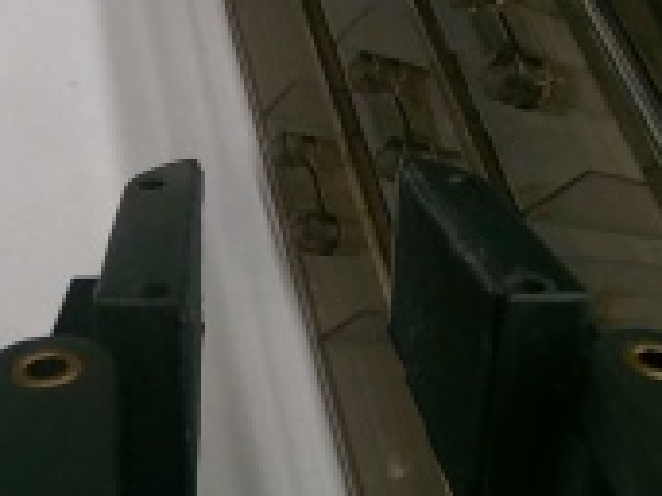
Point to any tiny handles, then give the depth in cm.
x=400, y=94, 20.6 cm

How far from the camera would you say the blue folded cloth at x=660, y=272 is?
can't see any blue folded cloth

